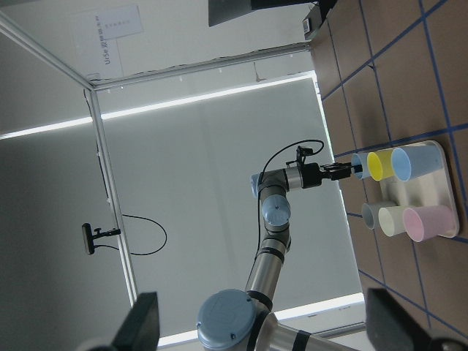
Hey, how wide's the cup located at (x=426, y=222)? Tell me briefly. Approximately 6.7 cm.
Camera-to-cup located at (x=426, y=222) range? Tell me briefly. About 72.2 cm from the camera.
